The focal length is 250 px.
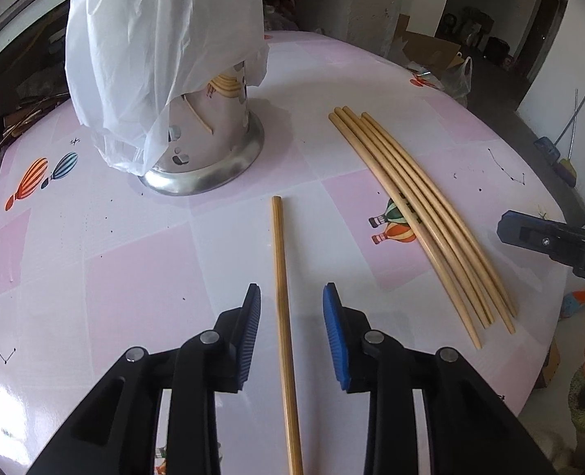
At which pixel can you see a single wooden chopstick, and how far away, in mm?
[284,329], 137 mm

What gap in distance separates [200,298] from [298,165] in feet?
0.407

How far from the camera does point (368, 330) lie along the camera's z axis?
0.087m

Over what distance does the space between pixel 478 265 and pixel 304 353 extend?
14.7 cm

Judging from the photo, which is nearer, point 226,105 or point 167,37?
point 167,37

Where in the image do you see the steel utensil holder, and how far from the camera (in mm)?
[204,149], 160 mm

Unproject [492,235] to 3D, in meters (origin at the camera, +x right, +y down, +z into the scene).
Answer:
(0.183, 0.000, 0.176)

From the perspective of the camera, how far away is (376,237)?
170mm

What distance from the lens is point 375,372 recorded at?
70mm

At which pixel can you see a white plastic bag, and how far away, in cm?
(156, 51), 7.4 cm

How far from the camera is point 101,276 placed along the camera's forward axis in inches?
5.64

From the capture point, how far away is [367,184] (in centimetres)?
19.1

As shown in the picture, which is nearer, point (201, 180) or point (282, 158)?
point (201, 180)

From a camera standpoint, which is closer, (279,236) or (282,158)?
(279,236)

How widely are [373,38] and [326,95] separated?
13.05 inches

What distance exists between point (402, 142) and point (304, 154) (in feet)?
0.339

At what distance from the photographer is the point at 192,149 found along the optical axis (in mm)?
154

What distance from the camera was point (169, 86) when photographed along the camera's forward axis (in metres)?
0.091

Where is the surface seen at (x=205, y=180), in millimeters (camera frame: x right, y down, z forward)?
(-64, -42, 175)

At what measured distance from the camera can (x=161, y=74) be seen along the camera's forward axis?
0.084 meters
